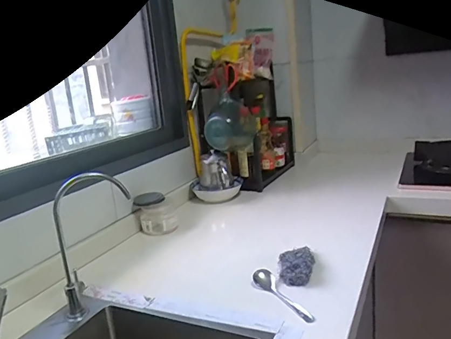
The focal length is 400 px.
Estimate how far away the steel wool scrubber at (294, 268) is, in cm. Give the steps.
Edge pixels: (297, 248), (297, 286)
True span: about 7.6 cm
Span in the image = 286 - 248 = 38 px
Depth = focal length * true span / span in the image = 400 * 7.6 / 38 = 80.0 cm
